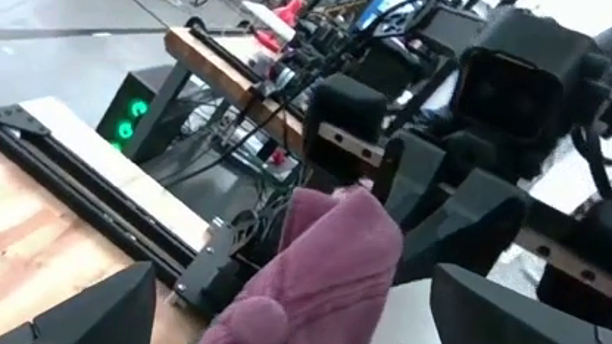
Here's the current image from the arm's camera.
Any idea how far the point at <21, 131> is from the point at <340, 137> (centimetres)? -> Around 49.0 cm, point to point.
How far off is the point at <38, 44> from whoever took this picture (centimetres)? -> Looks like 273.3 cm.
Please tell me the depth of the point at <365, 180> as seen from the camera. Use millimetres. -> About 294 mm from the camera.
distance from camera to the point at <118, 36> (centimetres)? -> Looks like 369.5 cm.
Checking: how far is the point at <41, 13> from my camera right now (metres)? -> The camera is 3.087 m from the point at <41, 13>.
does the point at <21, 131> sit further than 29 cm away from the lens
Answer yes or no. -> yes
